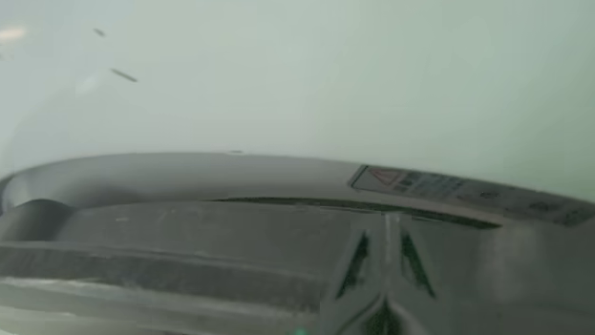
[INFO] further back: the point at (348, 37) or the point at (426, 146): point at (426, 146)
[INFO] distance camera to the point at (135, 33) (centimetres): 10
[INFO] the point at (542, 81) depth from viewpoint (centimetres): 9
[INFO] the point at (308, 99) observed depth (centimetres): 11
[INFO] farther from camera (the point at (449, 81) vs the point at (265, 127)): point at (265, 127)
